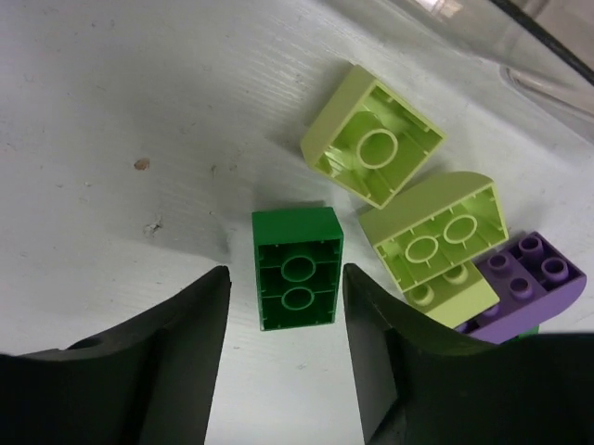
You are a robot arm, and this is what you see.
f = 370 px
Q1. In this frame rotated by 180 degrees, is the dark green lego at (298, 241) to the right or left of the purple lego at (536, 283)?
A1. Right

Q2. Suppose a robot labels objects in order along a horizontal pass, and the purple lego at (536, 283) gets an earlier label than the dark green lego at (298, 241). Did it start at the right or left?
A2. Right

